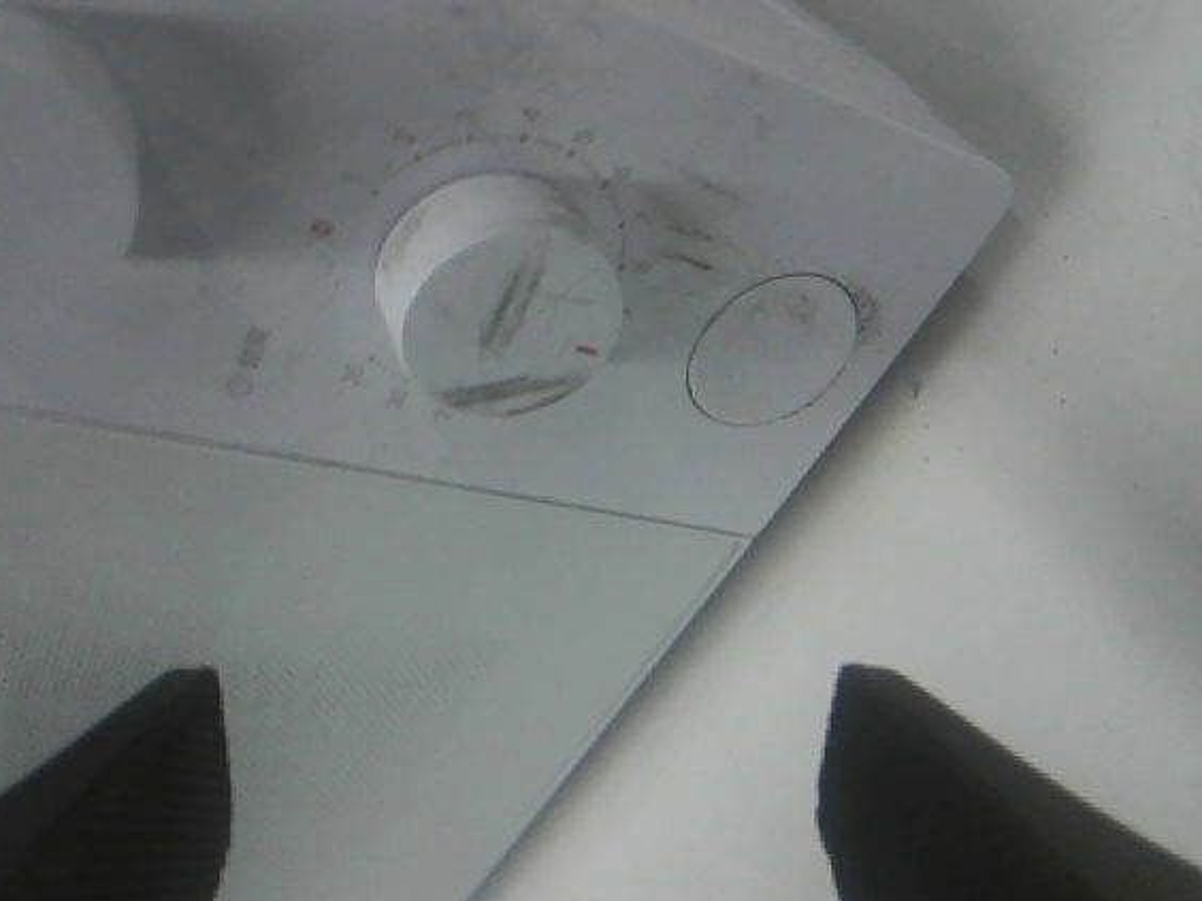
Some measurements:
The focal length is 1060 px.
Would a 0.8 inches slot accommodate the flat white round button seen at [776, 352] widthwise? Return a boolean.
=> False
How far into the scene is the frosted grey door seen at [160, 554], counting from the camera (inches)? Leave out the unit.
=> 7.8
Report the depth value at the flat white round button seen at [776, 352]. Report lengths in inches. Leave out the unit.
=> 8.0
